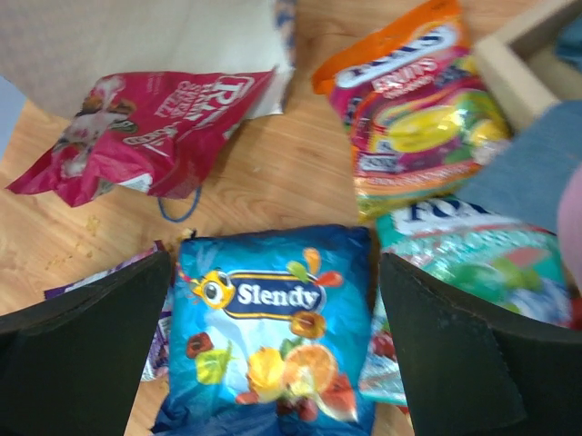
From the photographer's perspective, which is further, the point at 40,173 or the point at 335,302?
the point at 40,173

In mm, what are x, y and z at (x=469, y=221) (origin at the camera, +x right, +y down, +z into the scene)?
(125, 4, 241)

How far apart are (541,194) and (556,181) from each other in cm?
1.1

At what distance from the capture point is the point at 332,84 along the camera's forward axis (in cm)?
30.4

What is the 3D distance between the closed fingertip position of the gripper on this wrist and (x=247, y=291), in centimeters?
14.0

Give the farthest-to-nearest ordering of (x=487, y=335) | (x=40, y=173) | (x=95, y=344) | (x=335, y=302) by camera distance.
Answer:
(x=40, y=173) → (x=335, y=302) → (x=95, y=344) → (x=487, y=335)

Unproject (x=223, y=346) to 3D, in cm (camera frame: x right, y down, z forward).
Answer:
(-5.4, 10.9, 29.4)

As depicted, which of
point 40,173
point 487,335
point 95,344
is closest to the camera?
point 487,335

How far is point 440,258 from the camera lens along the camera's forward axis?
0.243m

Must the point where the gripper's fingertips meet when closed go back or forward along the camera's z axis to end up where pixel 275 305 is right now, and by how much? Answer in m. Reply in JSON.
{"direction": "forward", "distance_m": 0.125}

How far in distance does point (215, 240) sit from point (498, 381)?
267 mm

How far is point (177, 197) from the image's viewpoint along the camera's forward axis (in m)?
0.302

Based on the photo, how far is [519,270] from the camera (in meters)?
0.214

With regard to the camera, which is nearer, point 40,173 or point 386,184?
point 386,184

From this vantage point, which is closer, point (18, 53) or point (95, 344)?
point (95, 344)

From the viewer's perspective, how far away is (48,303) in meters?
0.089

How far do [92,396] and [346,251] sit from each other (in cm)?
20.6

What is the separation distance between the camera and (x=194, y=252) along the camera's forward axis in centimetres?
31.2

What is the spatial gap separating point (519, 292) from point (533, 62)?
0.182 meters

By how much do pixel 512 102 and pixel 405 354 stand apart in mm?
211

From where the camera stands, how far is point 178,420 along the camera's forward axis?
0.294 metres

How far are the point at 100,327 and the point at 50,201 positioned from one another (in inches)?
18.56

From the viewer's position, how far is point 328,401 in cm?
26.4

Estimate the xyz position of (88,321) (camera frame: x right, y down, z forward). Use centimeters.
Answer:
(-5.1, 2.7, 9.0)

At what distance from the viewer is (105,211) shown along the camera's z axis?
0.434 meters

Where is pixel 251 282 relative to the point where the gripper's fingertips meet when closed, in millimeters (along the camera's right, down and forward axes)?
(-23, 33, 132)

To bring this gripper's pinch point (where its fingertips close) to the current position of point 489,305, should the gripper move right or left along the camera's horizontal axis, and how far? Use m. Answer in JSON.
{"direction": "right", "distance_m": 0.058}
